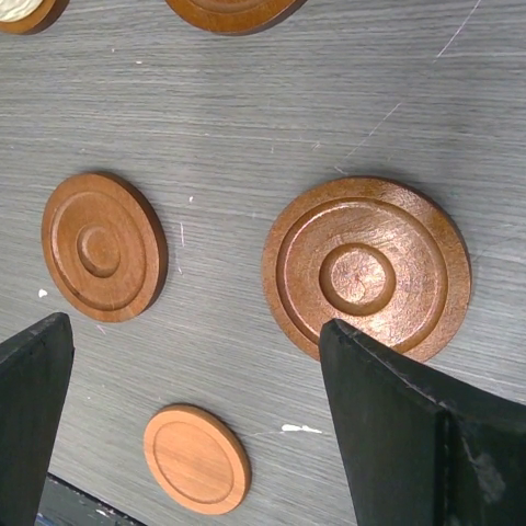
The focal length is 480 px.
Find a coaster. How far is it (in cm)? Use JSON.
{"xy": [366, 254], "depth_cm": 25.1}
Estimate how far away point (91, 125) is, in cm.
32.7
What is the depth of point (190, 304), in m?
0.326
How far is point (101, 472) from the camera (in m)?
0.423
